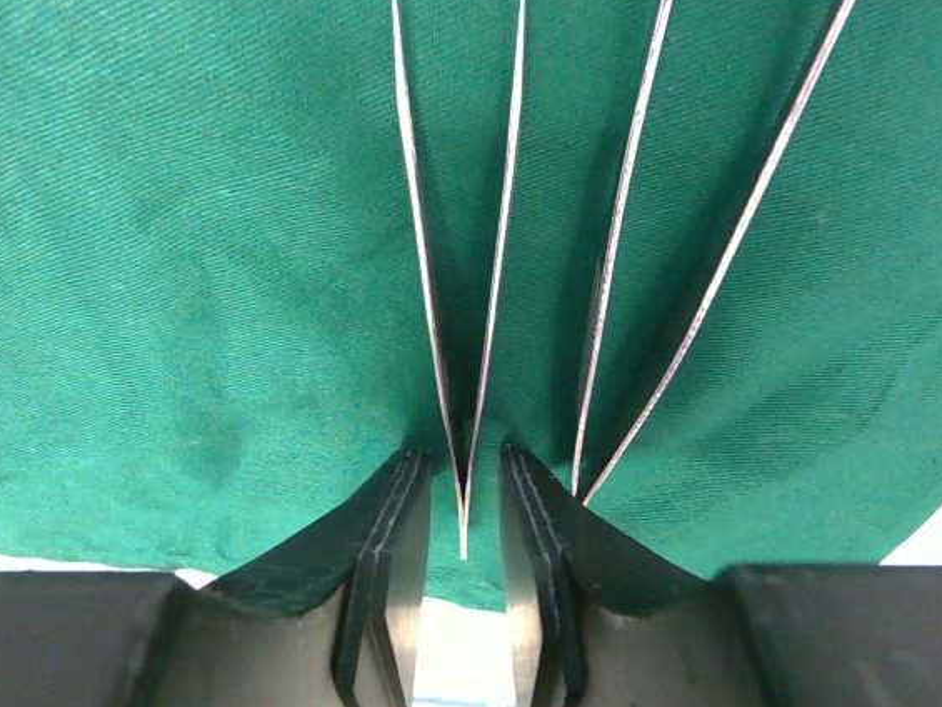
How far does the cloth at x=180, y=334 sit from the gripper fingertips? My estimate: 6.3 centimeters.
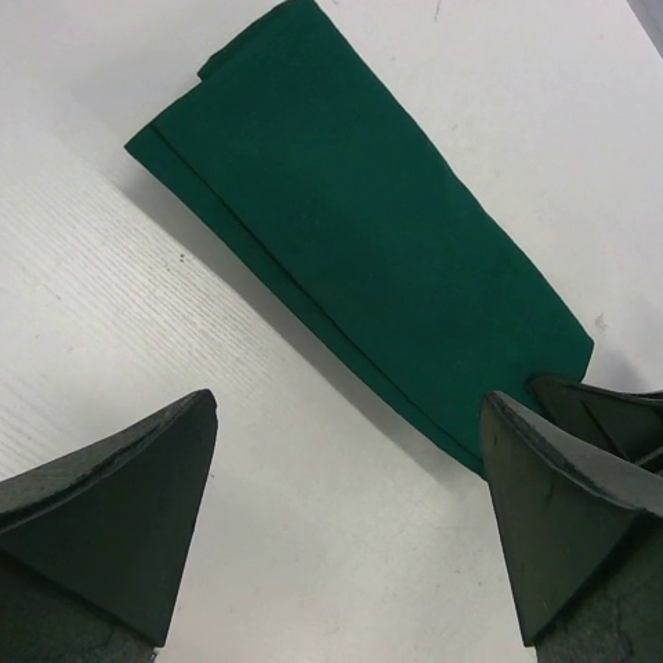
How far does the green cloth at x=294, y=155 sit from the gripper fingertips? My estimate: 22.1 centimeters.
